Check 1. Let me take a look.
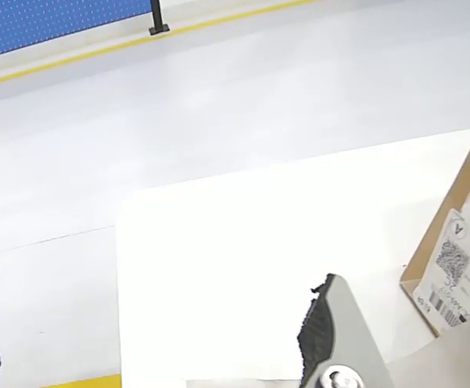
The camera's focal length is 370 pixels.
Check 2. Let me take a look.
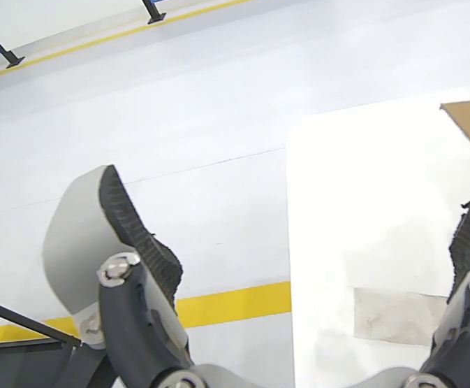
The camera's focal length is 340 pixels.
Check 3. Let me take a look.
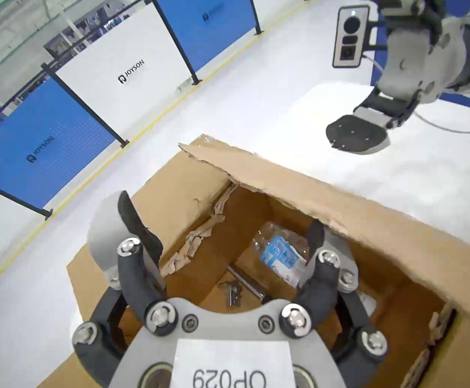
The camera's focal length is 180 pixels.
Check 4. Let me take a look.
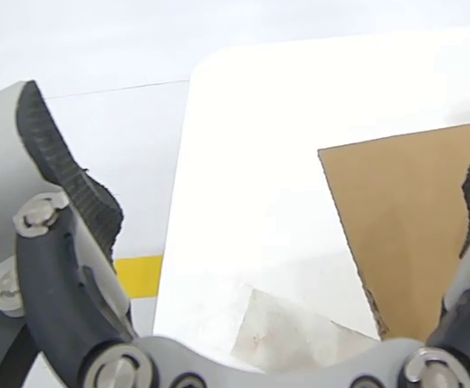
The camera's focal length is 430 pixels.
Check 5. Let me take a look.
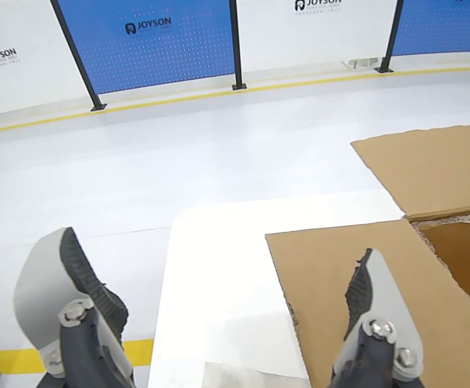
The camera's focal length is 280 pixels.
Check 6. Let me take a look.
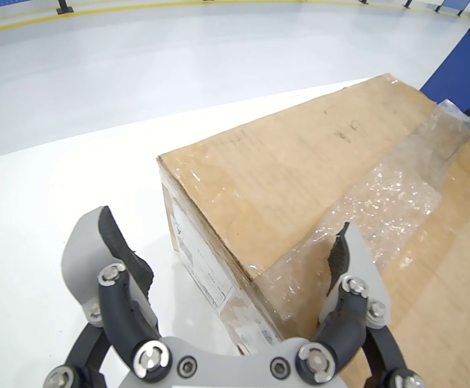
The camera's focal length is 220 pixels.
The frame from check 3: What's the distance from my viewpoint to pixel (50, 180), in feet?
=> It's 6.9 ft away.
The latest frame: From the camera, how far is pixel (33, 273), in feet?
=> That's 0.8 ft.
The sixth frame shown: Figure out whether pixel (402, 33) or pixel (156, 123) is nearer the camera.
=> Pixel (156, 123) is closest.
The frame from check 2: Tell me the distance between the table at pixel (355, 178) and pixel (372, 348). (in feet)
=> Roughly 0.6 ft.
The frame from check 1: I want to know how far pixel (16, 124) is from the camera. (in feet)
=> About 6.4 ft.
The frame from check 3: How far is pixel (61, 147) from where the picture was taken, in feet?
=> Its depth is about 6.7 ft.
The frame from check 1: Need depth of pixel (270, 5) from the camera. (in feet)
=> 9.6 ft, roughly.
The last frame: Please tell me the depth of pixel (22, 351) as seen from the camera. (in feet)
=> About 0.6 ft.
